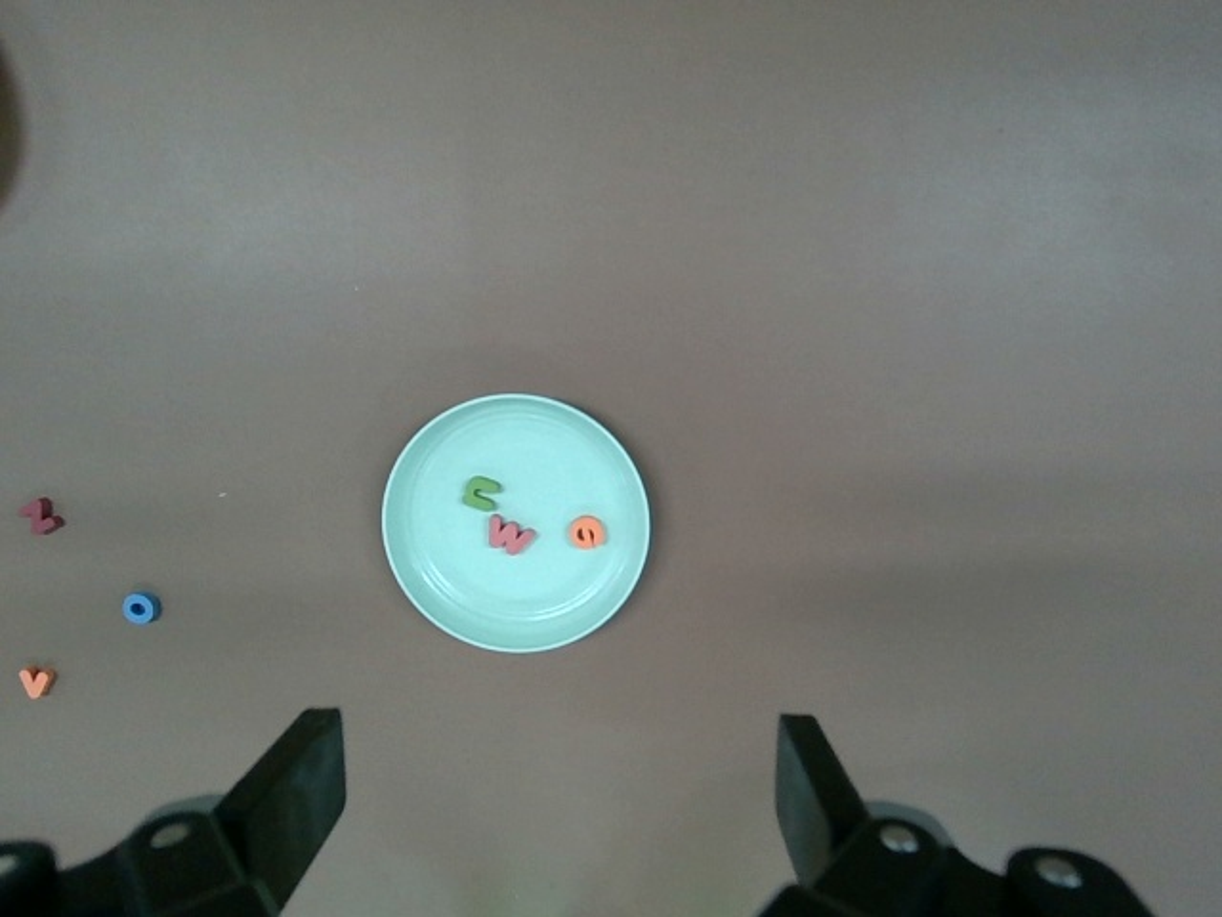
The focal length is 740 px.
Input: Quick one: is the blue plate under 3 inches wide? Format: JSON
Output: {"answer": false}
